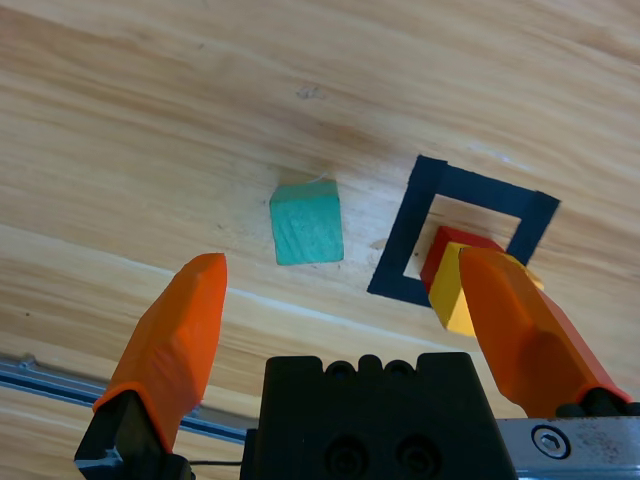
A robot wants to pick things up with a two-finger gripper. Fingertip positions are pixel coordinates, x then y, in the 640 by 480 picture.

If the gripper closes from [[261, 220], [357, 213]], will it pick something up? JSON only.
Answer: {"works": true}

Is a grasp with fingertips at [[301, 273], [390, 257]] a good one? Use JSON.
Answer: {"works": false, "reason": "slips"}

